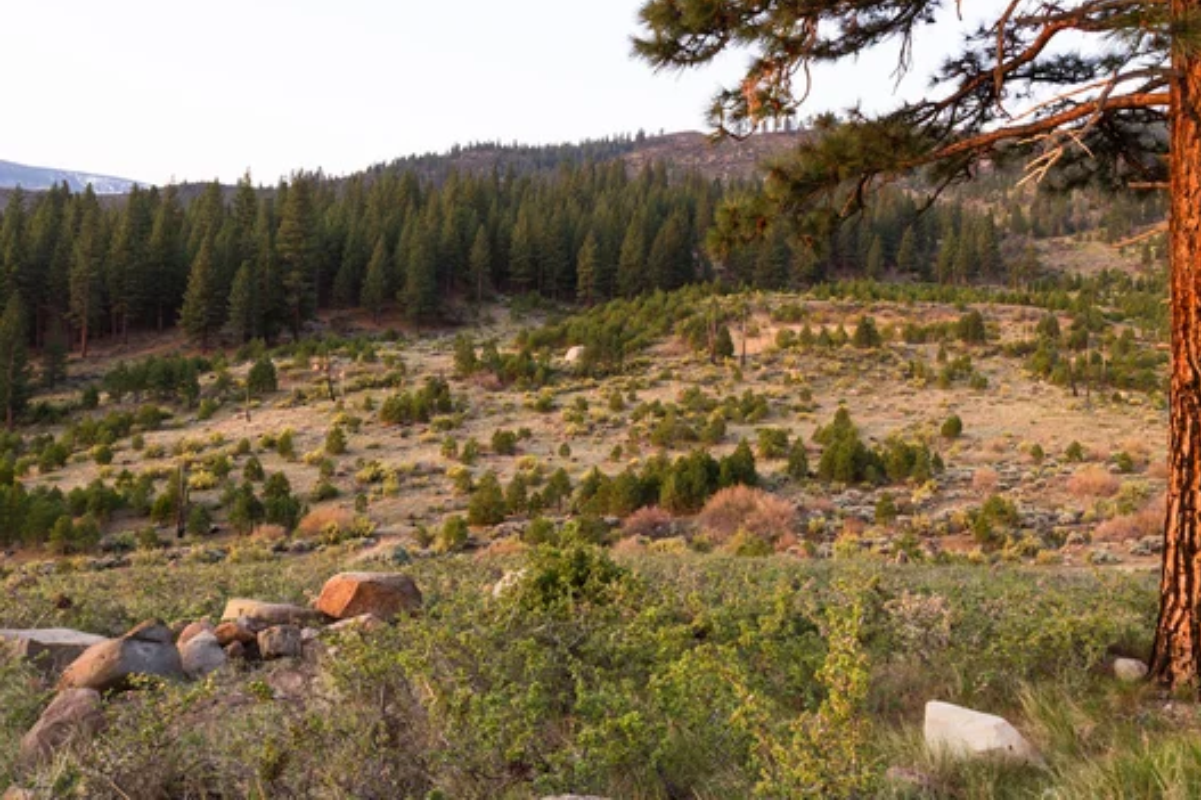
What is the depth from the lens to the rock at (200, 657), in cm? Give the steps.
Edges: (182, 669), (224, 649)
Physical size across the view ≈ 28.7 cm
Size in pixels = √((224 - 182)² + (669 - 649)²) = 47 px
Focal length ≈ 780 px
Depth = focal length × physical size / size in pixels = 780 × 28.7 / 47 = 476.3 cm
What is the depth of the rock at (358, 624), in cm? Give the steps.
Edges: (325, 631), (383, 619)
Physical size across the view ≈ 32.7 cm
Size in pixels = √((383 - 325)² + (631 - 619)²) = 59 px
Depth = focal length × physical size / size in pixels = 780 × 32.7 / 59 = 432.3 cm
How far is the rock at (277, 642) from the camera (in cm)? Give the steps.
Edges: (256, 642), (302, 642)
Physical size across the view ≈ 29.9 cm
Size in pixels = 302 - 256 = 46 px
Depth = focal length × physical size / size in pixels = 780 × 29.9 / 46 = 507.0 cm
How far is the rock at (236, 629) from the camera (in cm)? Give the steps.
Edges: (214, 630), (265, 627)
Physical size across the view ≈ 34.6 cm
Size in pixels = √((265 - 214)² + (630 - 627)²) = 51 px
Depth = focal length × physical size / size in pixels = 780 × 34.6 / 51 = 529.2 cm
